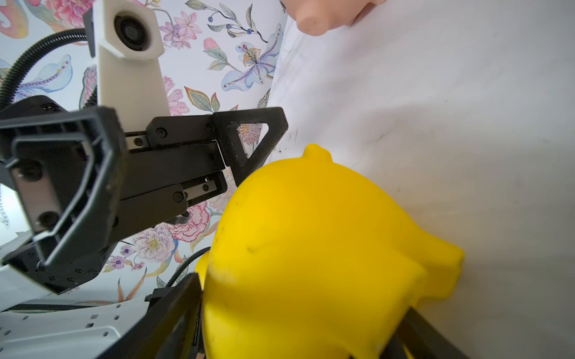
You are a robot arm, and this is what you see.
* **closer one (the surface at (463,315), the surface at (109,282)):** the surface at (463,315)
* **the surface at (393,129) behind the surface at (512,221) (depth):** 0.057 meters
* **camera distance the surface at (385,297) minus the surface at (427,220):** -0.039 meters
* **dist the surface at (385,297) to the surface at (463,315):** 0.050 meters
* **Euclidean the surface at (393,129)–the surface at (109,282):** 0.796 meters
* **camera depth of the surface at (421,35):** 0.125 meters
